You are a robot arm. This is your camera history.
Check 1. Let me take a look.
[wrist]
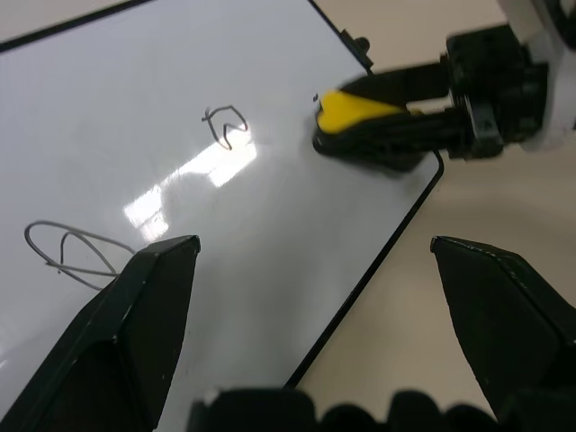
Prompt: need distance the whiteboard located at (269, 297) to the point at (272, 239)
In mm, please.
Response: 29

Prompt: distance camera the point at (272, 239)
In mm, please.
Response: 180

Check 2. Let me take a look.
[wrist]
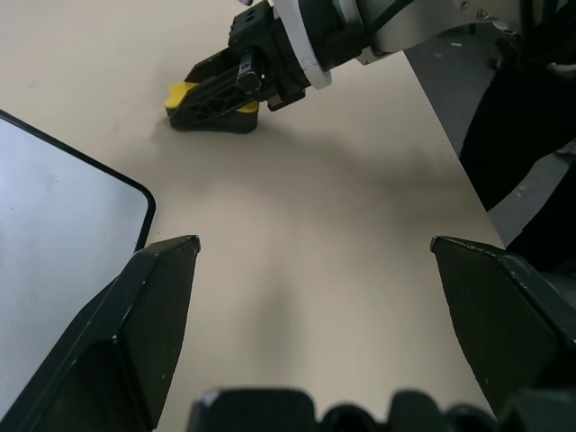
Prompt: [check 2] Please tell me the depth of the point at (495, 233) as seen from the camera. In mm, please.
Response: 238

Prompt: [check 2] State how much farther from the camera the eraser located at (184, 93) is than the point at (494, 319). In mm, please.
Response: 183

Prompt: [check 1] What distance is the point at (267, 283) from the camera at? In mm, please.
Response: 172

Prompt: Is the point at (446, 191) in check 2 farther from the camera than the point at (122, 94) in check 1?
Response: yes

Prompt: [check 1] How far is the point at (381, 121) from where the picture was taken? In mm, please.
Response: 184

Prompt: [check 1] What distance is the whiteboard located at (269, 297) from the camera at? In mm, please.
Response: 171

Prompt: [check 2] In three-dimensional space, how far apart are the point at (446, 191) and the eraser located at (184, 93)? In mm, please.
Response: 204

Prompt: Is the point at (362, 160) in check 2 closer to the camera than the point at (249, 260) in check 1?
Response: no

